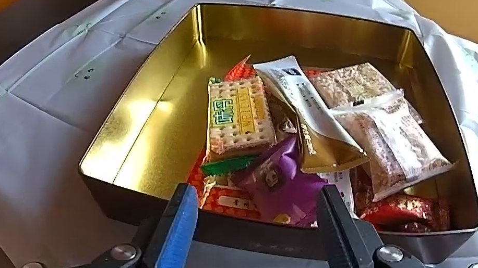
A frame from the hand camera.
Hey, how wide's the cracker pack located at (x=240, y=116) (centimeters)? approximately 4.9 centimeters
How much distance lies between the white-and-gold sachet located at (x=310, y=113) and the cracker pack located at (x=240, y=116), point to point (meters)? approximately 0.055 meters
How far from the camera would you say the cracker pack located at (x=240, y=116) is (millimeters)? approximately 251 millimeters
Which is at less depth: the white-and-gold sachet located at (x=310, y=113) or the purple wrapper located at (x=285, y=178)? the purple wrapper
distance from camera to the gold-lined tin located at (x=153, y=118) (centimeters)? approximately 29.8 centimeters
